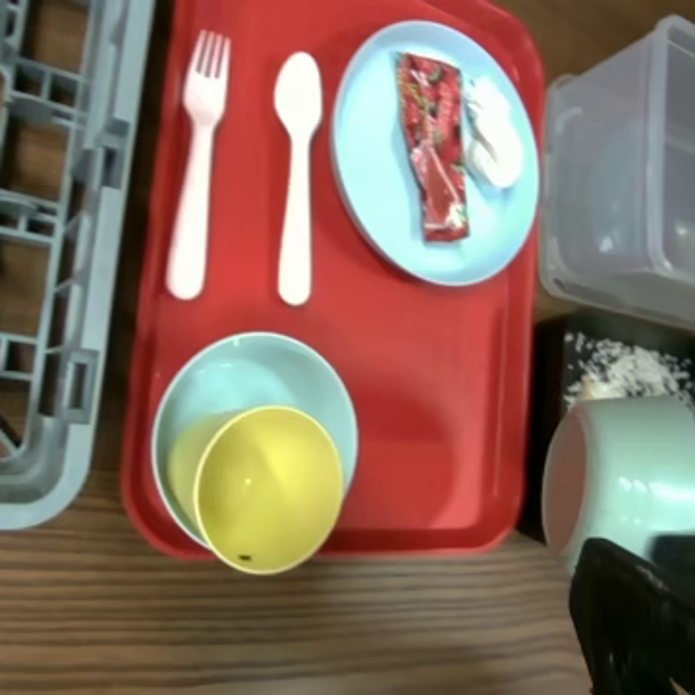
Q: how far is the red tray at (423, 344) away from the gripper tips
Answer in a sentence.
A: The red tray is 36.4 cm away.
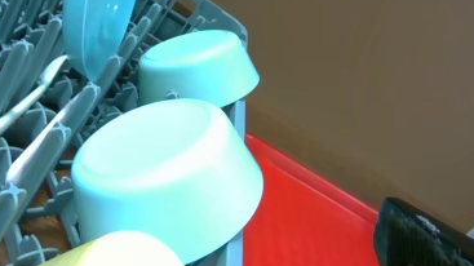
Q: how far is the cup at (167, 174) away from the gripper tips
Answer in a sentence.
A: The cup at (167, 174) is 12.0 cm away.
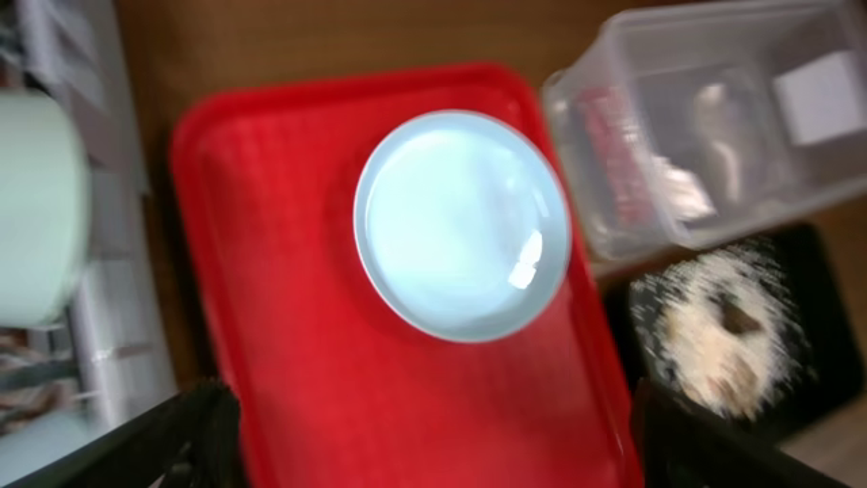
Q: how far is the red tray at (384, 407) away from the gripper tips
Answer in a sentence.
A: The red tray is 24.6 cm away.
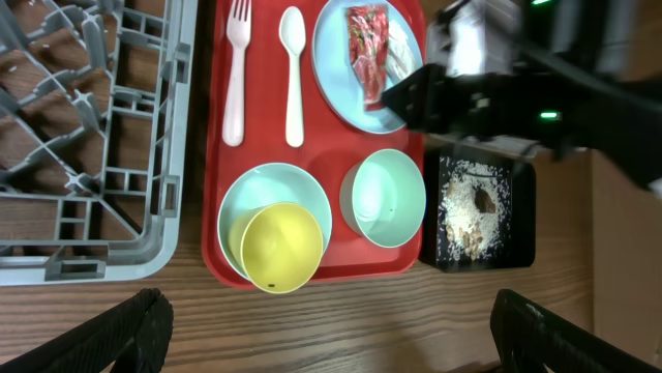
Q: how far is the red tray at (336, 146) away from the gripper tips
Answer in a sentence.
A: The red tray is 33.6 cm away.
